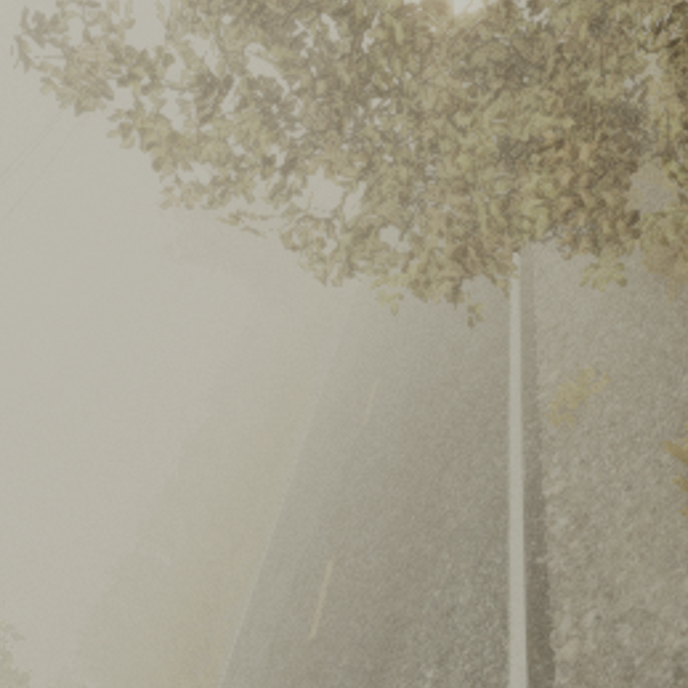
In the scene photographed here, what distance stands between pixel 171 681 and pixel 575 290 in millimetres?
10882

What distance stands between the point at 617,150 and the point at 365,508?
6530mm

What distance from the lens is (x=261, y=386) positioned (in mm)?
32727

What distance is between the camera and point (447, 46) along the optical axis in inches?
269

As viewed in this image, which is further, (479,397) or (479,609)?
(479,397)

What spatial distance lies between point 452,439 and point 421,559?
1.93m

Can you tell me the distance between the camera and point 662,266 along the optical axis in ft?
26.9

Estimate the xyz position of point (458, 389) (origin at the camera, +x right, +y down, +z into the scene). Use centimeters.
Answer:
(150, 66, 1127)

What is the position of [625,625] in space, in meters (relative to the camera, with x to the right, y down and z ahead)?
(1.92, 1.91, 5.49)

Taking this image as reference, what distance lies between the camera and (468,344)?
1214 cm

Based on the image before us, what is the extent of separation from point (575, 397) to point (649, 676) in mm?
3659

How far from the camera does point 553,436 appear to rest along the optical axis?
27.1 ft

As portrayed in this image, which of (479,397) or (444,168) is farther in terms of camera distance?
(479,397)

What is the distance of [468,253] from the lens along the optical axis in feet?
24.9

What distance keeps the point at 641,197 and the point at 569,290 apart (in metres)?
1.24

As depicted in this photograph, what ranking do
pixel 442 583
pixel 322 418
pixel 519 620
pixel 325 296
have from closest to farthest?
pixel 519 620 < pixel 442 583 < pixel 322 418 < pixel 325 296

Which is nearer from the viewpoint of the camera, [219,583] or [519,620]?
[519,620]

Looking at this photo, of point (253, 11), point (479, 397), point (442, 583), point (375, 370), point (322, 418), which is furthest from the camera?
point (322, 418)

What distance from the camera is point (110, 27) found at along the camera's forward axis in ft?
24.2
